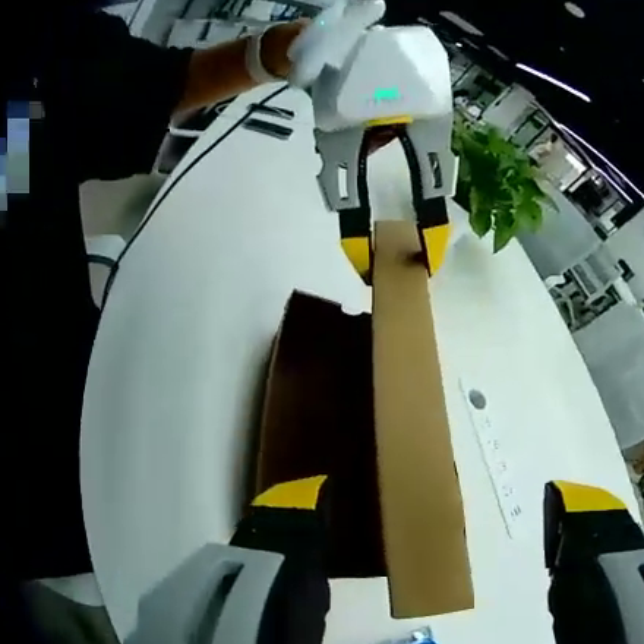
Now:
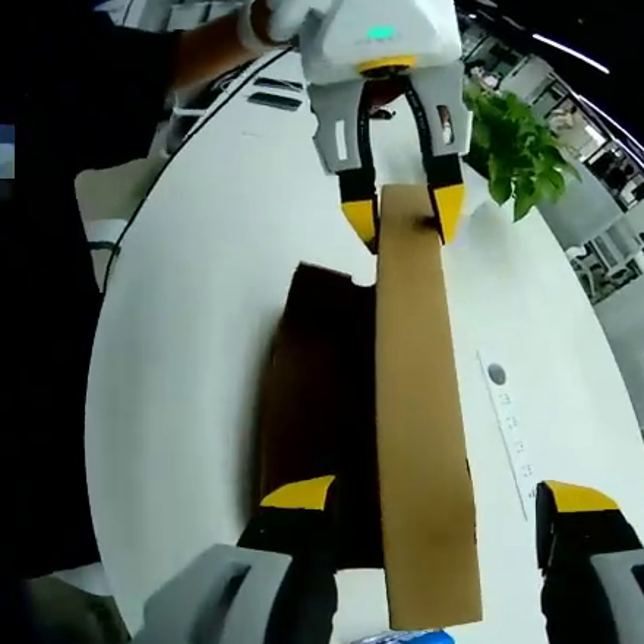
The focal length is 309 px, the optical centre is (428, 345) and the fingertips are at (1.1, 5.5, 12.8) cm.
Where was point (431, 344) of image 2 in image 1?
[420, 366]
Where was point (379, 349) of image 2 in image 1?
[376, 372]
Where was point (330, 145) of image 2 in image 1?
[332, 185]
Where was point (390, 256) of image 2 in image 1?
[383, 288]
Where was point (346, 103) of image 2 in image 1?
[347, 146]
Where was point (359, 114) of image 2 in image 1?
[359, 158]
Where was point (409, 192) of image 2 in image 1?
[399, 229]
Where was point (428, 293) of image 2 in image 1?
[417, 322]
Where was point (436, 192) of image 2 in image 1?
[425, 231]
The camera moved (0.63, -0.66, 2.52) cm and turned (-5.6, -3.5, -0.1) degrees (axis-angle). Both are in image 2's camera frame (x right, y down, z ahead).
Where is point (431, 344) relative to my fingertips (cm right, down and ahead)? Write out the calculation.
In image 1: (420, 366)
Lens distortion: small
With the camera's turn undone = (420, 366) rotated by (5.6, 3.5, 0.1) degrees = (439, 336)
Parallax in x = 439 - 431 = 8 px, too small to triangulate
Estimated depth ≈ 15.9 cm
Right of the camera = (x - centre x) × depth / focal length = (431 - 428) × 15.9 / 309 = 0.2 cm
Down from the camera = (y - centre y) × depth / focal length = (344 - 345) × 15.9 / 309 = -0.1 cm
Offset = (right, down, depth) - fingertips = (0.2, -0.1, 15.9) - (1.1, 5.5, 12.8) = (-0.9, -5.6, 3.1) cm
Would the fingertips close on that exact spot? no
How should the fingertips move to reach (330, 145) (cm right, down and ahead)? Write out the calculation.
In image 1: (332, 185)
Lens distortion: too large to triangulate
Estimated depth ≈ 15.9 cm
Right of the camera ≈ -6.3 cm
Down from the camera ≈ -12.7 cm
Offset = (right, down, depth) - fingertips = (-6.3, -12.7, 15.9) - (1.1, 5.5, 12.8) = (-7.4, -18.2, 3.1) cm
Would the fingertips close on that exact spot? no
